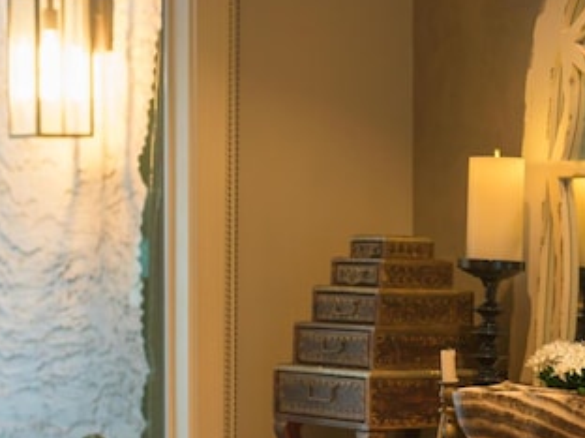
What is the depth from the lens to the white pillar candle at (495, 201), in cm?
377.3
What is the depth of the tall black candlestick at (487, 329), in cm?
381.2
